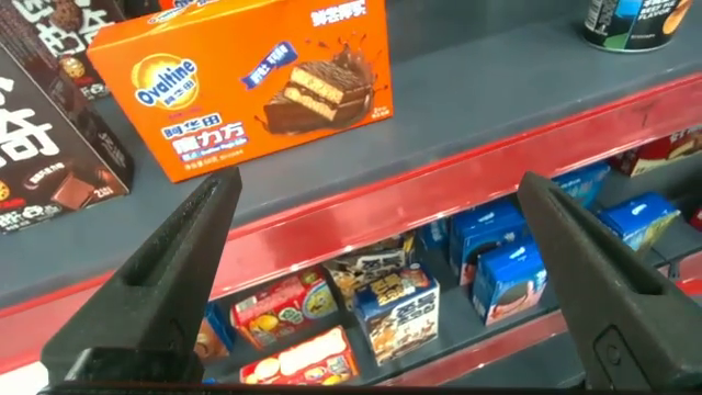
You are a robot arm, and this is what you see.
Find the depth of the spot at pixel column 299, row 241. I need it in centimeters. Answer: Roughly 24.3 cm.
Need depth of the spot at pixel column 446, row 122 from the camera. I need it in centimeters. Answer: Roughly 27.4 cm.
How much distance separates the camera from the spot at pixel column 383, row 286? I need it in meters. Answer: Roughly 0.475 m.
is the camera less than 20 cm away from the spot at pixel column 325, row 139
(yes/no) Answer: No.
